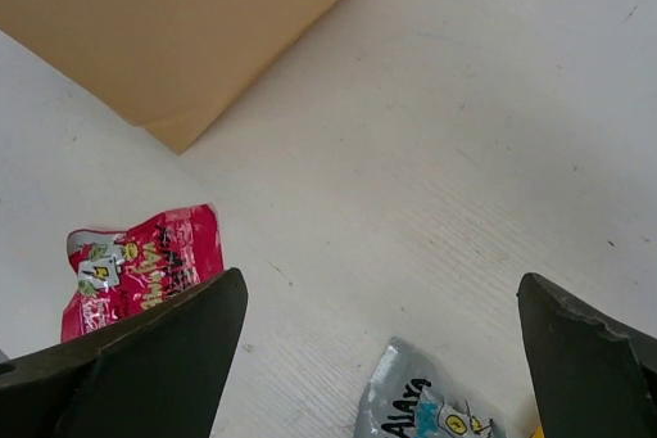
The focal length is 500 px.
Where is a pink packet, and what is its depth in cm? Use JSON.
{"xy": [132, 269], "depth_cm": 31.7}
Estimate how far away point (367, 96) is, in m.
0.335
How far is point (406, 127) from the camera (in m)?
0.330
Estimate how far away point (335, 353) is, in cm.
31.2
